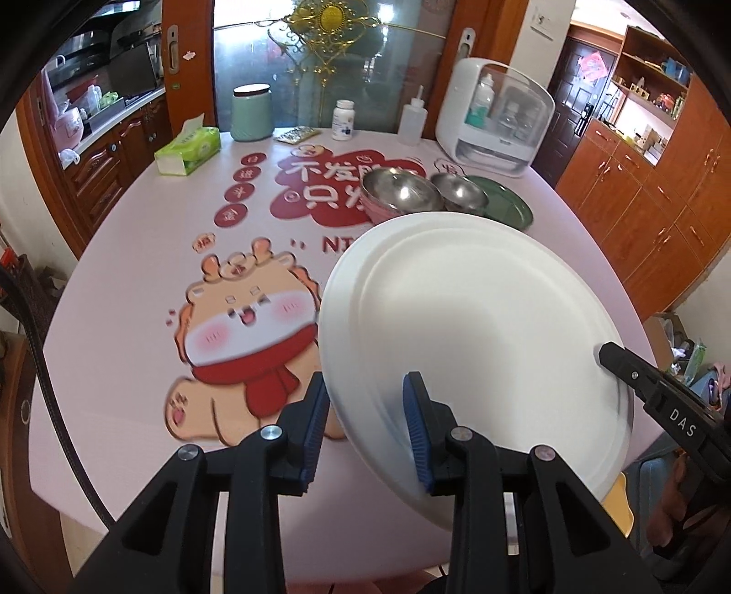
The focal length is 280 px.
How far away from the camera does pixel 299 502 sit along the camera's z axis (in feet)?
0.668

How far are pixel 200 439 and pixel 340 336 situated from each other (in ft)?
0.686

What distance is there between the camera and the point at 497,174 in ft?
2.076

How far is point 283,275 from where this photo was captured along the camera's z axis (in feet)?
1.118

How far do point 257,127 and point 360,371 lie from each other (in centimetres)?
67.2

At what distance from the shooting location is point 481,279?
18.4 centimetres

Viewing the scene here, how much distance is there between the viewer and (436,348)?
15.1 cm

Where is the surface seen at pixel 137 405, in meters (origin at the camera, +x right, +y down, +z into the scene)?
(-0.245, 0.104, 0.218)

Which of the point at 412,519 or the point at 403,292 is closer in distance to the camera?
the point at 403,292

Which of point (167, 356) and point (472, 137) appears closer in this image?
point (167, 356)

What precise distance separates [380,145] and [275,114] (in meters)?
0.312

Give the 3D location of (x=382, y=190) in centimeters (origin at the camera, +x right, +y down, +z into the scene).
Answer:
(2.8, -17.7, 39.1)

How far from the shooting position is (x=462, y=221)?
197 mm

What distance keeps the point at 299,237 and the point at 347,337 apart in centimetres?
29.6

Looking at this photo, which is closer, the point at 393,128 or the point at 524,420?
the point at 524,420

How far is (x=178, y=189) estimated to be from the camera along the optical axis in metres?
0.425

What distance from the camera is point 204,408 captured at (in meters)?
0.236
